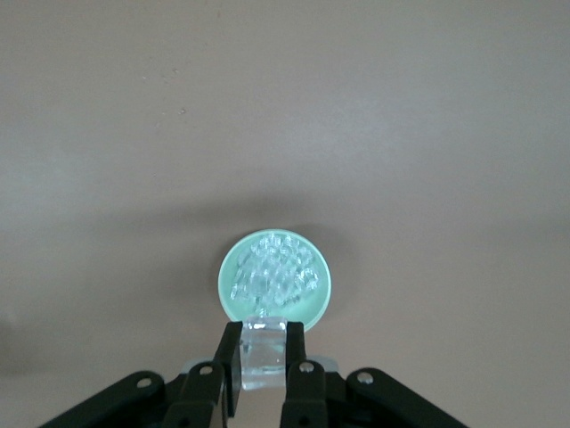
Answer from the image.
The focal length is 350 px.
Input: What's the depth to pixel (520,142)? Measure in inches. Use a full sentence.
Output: In this image, the depth of pixel (520,142) is roughly 17.1 inches.
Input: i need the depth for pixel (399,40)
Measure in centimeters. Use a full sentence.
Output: From where the picture was taken, pixel (399,40) is about 42.2 centimeters away.
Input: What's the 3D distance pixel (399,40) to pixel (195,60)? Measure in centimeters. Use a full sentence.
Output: The vector from pixel (399,40) to pixel (195,60) has a length of 25.5 centimeters.
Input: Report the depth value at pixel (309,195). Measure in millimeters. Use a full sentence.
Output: From the viewpoint of this photo, pixel (309,195) is 449 millimeters away.
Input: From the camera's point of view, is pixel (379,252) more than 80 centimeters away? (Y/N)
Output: N
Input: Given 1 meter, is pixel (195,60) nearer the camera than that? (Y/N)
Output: Y
